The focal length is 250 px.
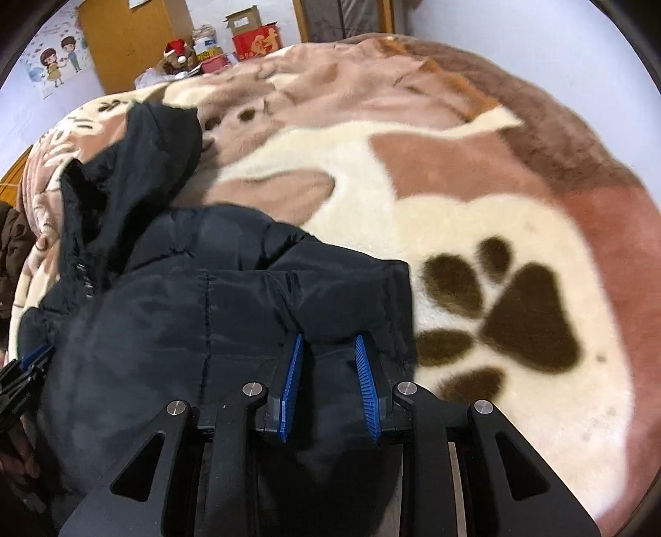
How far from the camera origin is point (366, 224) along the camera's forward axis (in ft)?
0.58

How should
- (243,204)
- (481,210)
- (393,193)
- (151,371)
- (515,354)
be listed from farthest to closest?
(243,204) → (393,193) → (481,210) → (515,354) → (151,371)

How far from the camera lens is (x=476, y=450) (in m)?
0.05

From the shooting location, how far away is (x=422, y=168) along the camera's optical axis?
7.62 inches

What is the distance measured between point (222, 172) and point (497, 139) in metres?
0.31

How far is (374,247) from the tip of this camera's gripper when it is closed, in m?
0.07

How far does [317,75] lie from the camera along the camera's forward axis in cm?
33.2

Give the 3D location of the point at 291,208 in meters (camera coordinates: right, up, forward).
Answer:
(-0.031, 0.055, 0.199)

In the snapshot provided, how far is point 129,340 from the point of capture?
0.10 meters

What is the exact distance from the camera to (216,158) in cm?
27.9

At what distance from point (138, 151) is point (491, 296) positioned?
0.954ft

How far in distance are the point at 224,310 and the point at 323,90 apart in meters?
0.38

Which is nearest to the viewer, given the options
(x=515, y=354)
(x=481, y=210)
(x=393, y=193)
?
(x=515, y=354)

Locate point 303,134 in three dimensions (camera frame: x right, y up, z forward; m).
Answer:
(-0.031, 0.170, 0.268)

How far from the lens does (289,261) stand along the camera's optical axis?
125mm

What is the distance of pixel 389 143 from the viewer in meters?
0.22

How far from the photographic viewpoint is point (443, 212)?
0.17 m

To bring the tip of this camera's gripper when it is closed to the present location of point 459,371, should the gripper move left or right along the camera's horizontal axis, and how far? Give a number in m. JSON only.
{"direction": "right", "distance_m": 0.071}

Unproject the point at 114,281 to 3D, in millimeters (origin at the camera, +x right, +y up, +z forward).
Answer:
(-165, -3, 144)

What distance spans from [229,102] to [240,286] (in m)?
0.40

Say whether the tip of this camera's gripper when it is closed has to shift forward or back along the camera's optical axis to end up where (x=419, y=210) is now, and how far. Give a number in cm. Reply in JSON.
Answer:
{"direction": "forward", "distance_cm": 4.2}

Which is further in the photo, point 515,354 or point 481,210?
point 481,210

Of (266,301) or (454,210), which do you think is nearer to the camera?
(266,301)

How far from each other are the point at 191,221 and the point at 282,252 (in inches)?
3.16

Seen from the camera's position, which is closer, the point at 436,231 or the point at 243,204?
the point at 436,231

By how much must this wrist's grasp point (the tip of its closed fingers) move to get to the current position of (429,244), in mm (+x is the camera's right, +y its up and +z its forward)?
(65, 58, 28)

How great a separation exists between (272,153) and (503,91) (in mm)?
341
